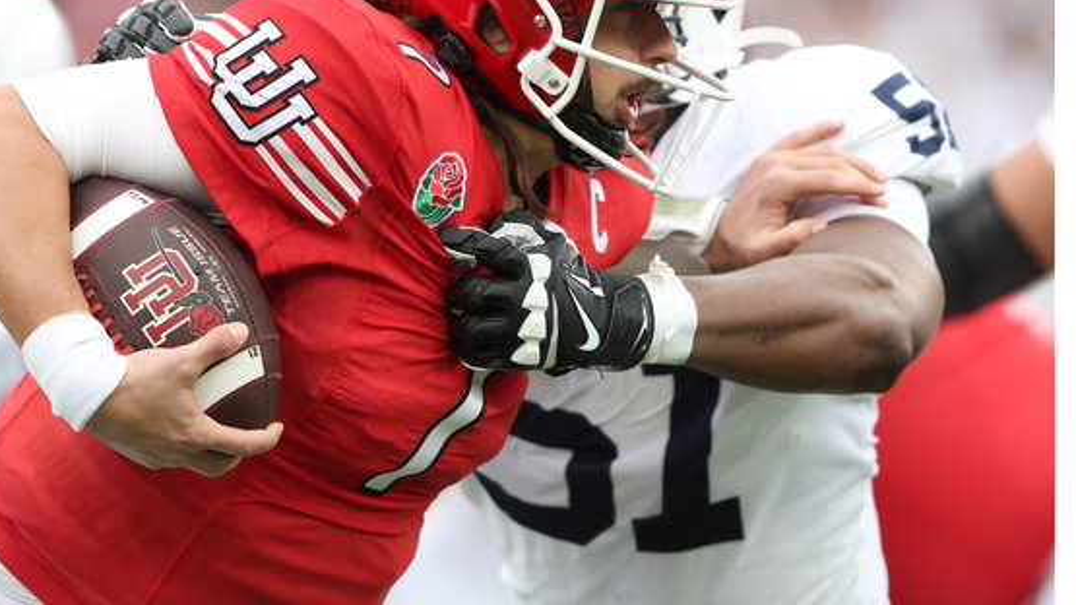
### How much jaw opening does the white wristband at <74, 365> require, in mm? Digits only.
77

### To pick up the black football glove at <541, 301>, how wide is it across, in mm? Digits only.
117

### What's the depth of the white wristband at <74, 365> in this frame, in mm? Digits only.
1122

